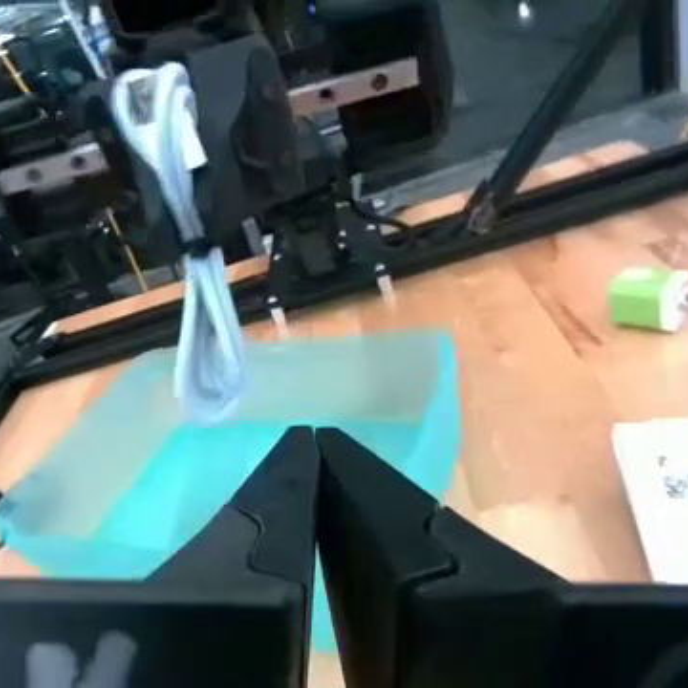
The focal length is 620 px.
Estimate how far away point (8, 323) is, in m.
3.494
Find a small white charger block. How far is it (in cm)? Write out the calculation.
Position in the image: (650, 293)
Edges: (647, 327), (653, 269)
Size in the image = sqrt((653 - 647)^2 + (327 - 269)^2) = 58 px
Physical size ≈ 3.9 cm
Depth = focal length * physical size / size in the image = 620 * 3.9 / 58 = 41.7 cm
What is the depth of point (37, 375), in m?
0.680
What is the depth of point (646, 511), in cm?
27.1
